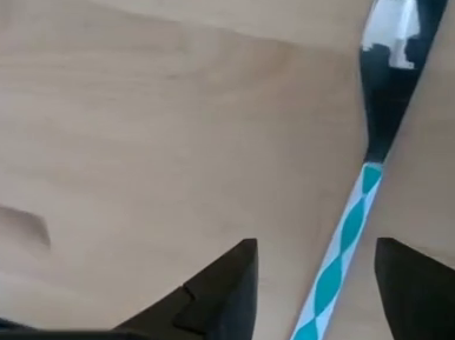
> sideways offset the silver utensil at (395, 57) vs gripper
Right 2.2cm
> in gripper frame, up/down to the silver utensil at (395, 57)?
Up 5.3cm
